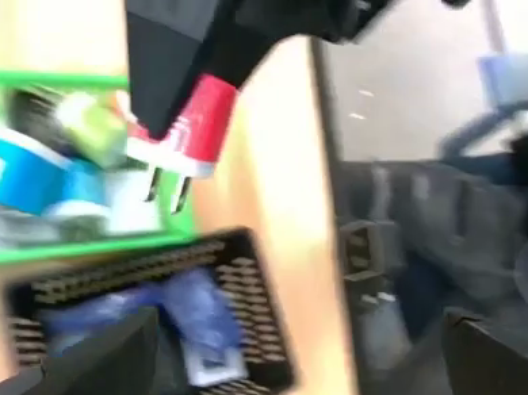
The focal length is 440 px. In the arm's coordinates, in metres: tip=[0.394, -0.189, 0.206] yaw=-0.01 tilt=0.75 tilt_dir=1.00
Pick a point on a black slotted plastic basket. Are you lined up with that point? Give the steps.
Black slotted plastic basket: at (222, 252)
Where the gripper would land if it went straight down: (137, 352)
Offset right in the image ≈ 0.046 m
Offset up in the image ≈ 0.066 m
Image right, in the arm's axes = (cos(yaw), sin(yaw)) = (cos(-0.01), sin(-0.01)) = (1.000, -0.010)
Image up, in the arm's axes = (-sin(yaw), cos(yaw)) = (0.010, 1.000)
Move = offset right * image right + offset up * image up = 0.046 * (1.000, -0.010) + 0.066 * (0.010, 1.000) = (0.047, 0.066) m
Goal = tip + move = (0.394, -0.189) + (0.047, 0.066) = (0.441, -0.123) m
Distance to move = sqrt(0.047^2 + 0.066^2) = 0.081 m
Lined up (within 0.02 m)? 0.081 >= 0.02, so no
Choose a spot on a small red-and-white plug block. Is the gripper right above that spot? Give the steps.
Small red-and-white plug block: at (183, 154)
Where the gripper would land if it went straight down: (137, 352)
Offset right in the image ≈ -0.024 m (measured parallel to the ground, though from here the point appears right of the landing spot)
Offset up in the image ≈ 0.057 m
Image right, in the arm's axes = (cos(yaw), sin(yaw)) = (cos(-0.01), sin(-0.01)) = (1.000, -0.010)
Image up, in the arm's axes = (-sin(yaw), cos(yaw)) = (0.010, 1.000)
Move = offset right * image right + offset up * image up = -0.024 * (1.000, -0.010) + 0.057 * (0.010, 1.000) = (-0.023, 0.057) m
Goal = tip + move = (0.394, -0.189) + (-0.023, 0.057) = (0.371, -0.132) m
Distance to move = sqrt((-0.023)^2 + 0.057^2) = 0.061 m
Lined up (within 0.02 m)? 0.061 >= 0.02, so no
